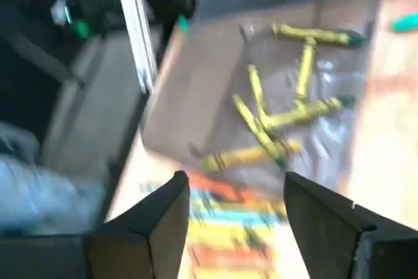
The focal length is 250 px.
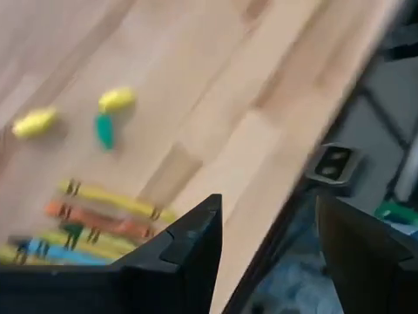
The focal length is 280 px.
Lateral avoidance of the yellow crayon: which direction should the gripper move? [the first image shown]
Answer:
Left.
